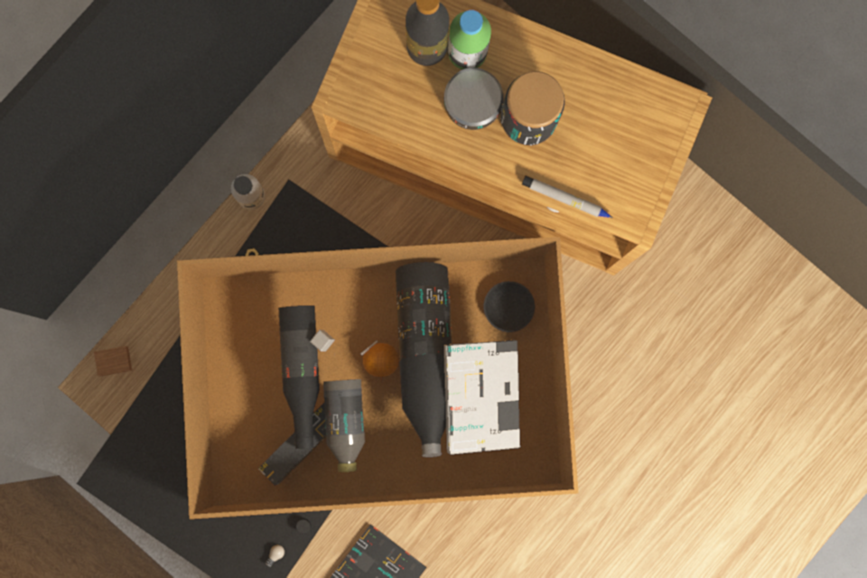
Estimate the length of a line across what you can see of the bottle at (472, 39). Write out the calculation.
Real size ≈ 5.5 cm
Endpoints: (449, 37), (489, 42)
Size in the image = √((489 - 449)² + (42 - 37)²) = 40 px
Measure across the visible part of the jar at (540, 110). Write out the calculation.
Real size ≈ 8.0 cm
Endpoints: (504, 99), (560, 117)
Size in the image = √((560 - 504)² + (117 - 99)²) = 59 px
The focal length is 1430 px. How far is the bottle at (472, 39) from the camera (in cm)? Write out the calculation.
Depth = focal length · real size / size in the image = 1430 · 5.5 / 40 = 196.6 cm
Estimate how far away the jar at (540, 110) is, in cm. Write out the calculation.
Depth = focal length · real size / size in the image = 1430 · 8.0 / 59 = 193.9 cm
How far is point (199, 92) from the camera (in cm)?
284.5
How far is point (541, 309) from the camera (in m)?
2.442
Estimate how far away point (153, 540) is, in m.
3.083
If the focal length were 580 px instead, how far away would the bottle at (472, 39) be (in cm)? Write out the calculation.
Depth = focal length · real size / size in the image = 580 · 5.5 / 40 = 79.8 cm
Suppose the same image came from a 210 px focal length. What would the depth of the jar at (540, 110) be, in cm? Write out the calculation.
Depth = focal length · real size / size in the image = 210 · 8.0 / 59 = 28.5 cm
